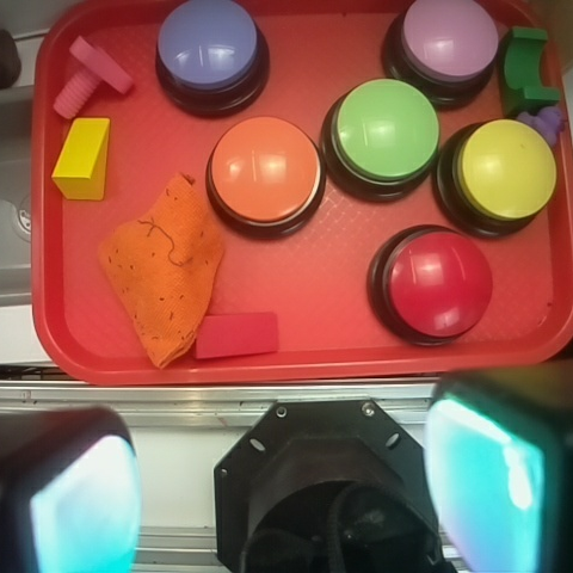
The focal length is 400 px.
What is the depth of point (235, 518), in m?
0.26
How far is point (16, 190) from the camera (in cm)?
31.4
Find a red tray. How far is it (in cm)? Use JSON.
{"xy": [321, 339], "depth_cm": 29.7}
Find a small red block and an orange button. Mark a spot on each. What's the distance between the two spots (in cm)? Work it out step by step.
Small red block: at (236, 334), depth ≈ 28.4 cm
Orange button: at (265, 172), depth ≈ 26.5 cm
Difference in the image plane ≈ 11.3 cm
Depth difference = 28.4 - 26.5 = 1.9 cm
Straight-line distance = √(difference in the image plane² + depth difference²) = √(11.3² + 1.9²) = 11.5 cm
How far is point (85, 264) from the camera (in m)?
0.30
